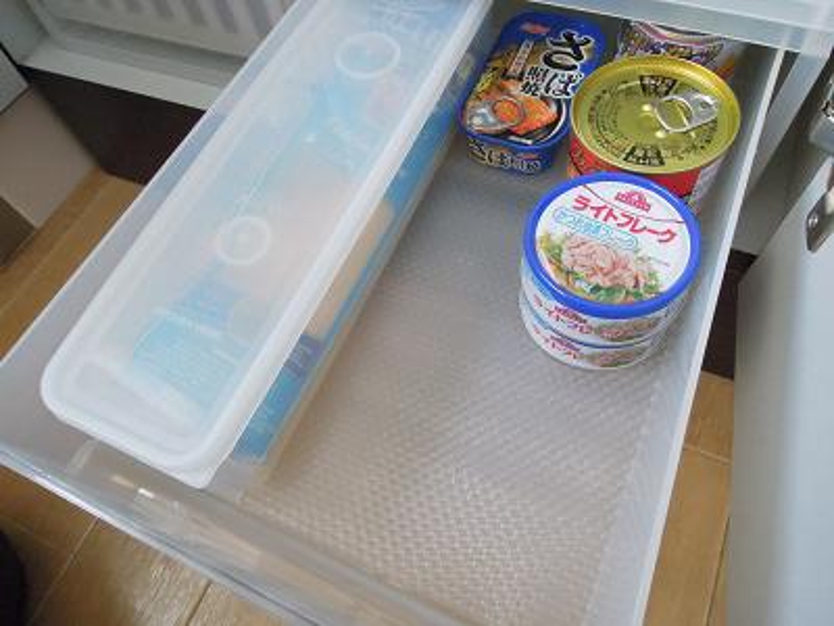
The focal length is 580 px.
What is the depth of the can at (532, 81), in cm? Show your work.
Edges: (566, 13), (494, 167)
Physical size ~ 10.5 cm
Apparent size = sqrt((566 - 494)**2 + (167 - 13)**2) = 170 px
Depth = focal length * physical size / apparent size = 580 * 10.5 / 170 = 35.8 cm
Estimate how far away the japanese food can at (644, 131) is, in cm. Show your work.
Edges: (572, 99), (733, 143)
Physical size ~ 8.9 cm
Apparent size = sqrt((733 - 572)**2 + (143 - 99)**2) = 167 px
Depth = focal length * physical size / apparent size = 580 * 8.9 / 167 = 30.9 cm
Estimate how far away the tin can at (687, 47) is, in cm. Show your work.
Edges: (618, 36), (738, 60)
Physical size ~ 7.3 cm
Apparent size = sqrt((738 - 618)**2 + (60 - 36)**2) = 122 px
Depth = focal length * physical size / apparent size = 580 * 7.3 / 122 = 34.7 cm
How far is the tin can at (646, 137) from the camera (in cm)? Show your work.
Edges: (572, 100), (732, 144)
Physical size ~ 8.9 cm
Apparent size = sqrt((732 - 572)**2 + (144 - 100)**2) = 166 px
Depth = focal length * physical size / apparent size = 580 * 8.9 / 166 = 31.1 cm
